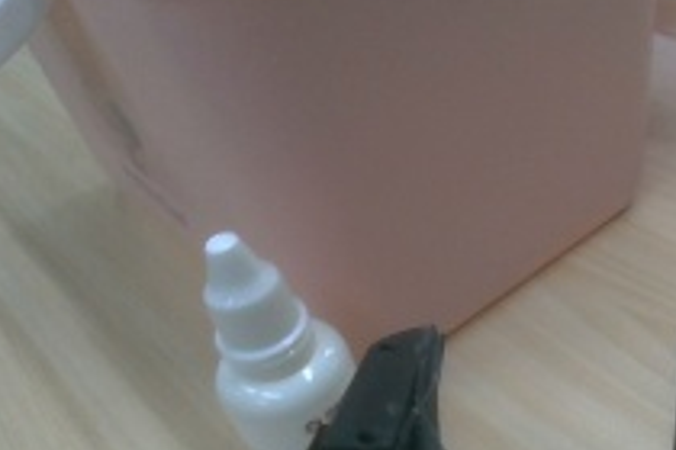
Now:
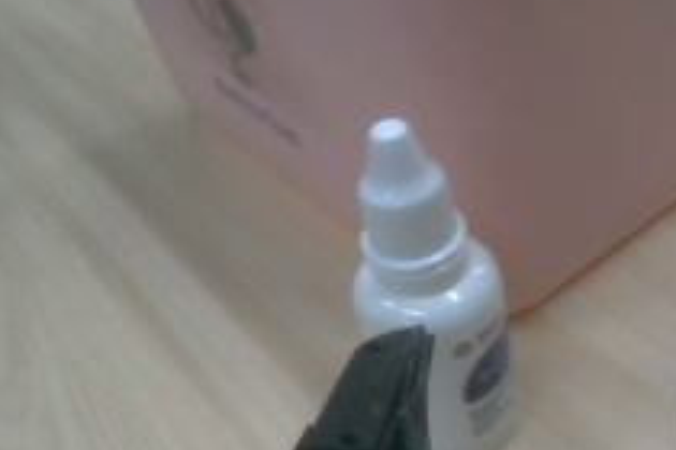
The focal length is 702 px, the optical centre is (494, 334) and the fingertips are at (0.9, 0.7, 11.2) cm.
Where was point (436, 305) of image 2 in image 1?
[290, 386]
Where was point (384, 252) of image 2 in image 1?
[234, 346]
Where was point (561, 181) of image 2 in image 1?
[419, 260]
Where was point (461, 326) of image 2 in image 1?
[311, 404]
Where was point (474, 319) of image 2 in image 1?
[323, 398]
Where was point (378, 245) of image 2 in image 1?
[228, 341]
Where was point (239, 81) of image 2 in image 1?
[138, 170]
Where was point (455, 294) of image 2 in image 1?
[309, 373]
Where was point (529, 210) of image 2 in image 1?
[391, 288]
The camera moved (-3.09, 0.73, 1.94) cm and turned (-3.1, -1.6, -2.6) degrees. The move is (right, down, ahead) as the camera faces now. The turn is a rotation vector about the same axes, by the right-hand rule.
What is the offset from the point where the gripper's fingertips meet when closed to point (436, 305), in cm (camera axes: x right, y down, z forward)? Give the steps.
Match in image 1: (290, 386)
Lens distortion: small
Corrected for the turn = (290, 386) rotated by (3.1, 1.6, 2.6) degrees = (310, 339)
Parallax in x = 310 - 436 = -126 px
Pixels from centre = 310 - 494 = -184 px
Depth = (focal length * move right - pixels from centre * move ahead) / parallax = (702 * (-3.09) - (-184) * 1.94) / (-126) = (-2169.18 - (-356.96)) / (-126) = -1812.22 / (-126) = 14.4 cm
Right of the camera = (x - centre x) * depth / focal length = (436 - 494) * 14.4 / 702 = -1.2 cm
Down from the camera = (y - centre y) * depth / focal length = (305 - 334) * 14.4 / 702 = -0.6 cm
From the fingertips = (right, down, depth) - fingertips = (-1.2, -0.6, 14.4) - (0.9, 0.7, 11.2) = (-2.1, -1.3, 3.2) cm
Between the fingers? no
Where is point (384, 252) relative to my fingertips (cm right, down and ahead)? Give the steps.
Match in image 1: (234, 346)
Lens distortion: small
Corrected for the turn = (234, 346) rotated by (3.1, 1.6, 2.6) degrees = (256, 297)
Parallax in x = 256 - 384 = -128 px
Pixels from centre = 256 - 494 = -238 px
Depth = (focal length * move right - pixels from centre * move ahead) / parallax = (702 * (-3.09) - (-238) * 1.94) / (-128) = (-2169.18 - (-461.72)) / (-128) = -1707.46 / (-128) = 13.3 cm
Right of the camera = (x - centre x) * depth / focal length = (384 - 494) * 13.3 / 702 = -2.1 cm
Down from the camera = (y - centre y) * depth / focal length = (252 - 334) * 13.3 / 702 = -1.6 cm
From the fingertips = (right, down, depth) - fingertips = (-2.1, -1.6, 13.3) - (0.9, 0.7, 11.2) = (-3.0, -2.3, 2.1) cm
Between the fingers? no
